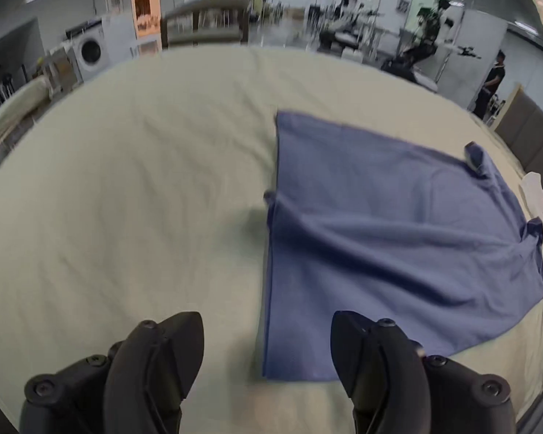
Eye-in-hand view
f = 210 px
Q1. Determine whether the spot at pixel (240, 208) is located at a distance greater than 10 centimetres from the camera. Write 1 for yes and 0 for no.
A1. 1

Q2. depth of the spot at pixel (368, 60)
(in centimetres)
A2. About 257.5 centimetres

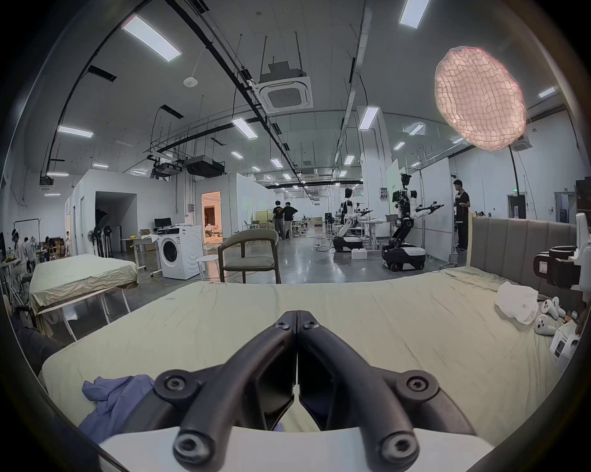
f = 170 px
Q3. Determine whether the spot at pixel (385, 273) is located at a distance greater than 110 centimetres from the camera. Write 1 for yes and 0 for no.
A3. 1

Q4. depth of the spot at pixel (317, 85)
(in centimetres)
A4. About 403.7 centimetres

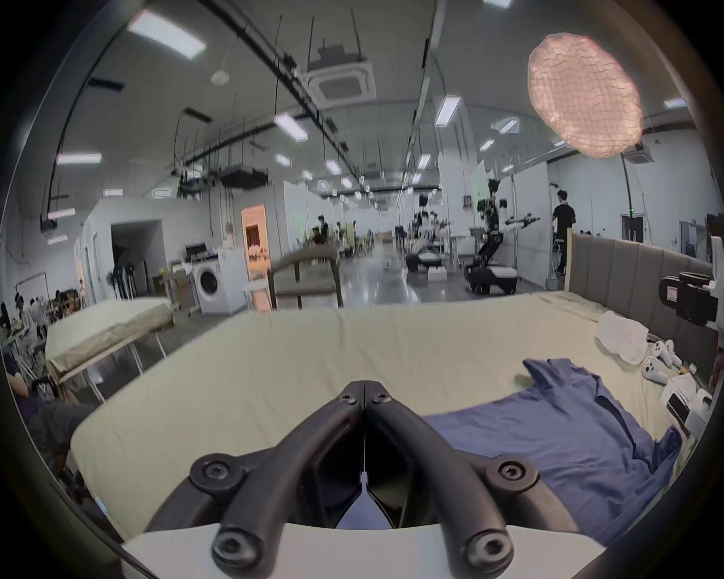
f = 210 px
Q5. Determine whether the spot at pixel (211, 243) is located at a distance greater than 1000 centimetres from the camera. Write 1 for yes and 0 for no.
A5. 0

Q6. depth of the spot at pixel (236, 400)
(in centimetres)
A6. About 42.6 centimetres

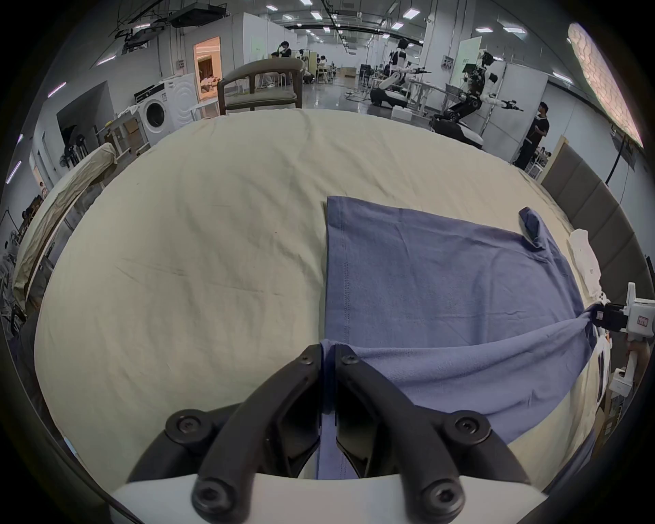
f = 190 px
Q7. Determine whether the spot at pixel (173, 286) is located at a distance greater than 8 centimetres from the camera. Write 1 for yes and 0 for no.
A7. 1

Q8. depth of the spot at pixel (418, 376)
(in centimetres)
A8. About 13.1 centimetres

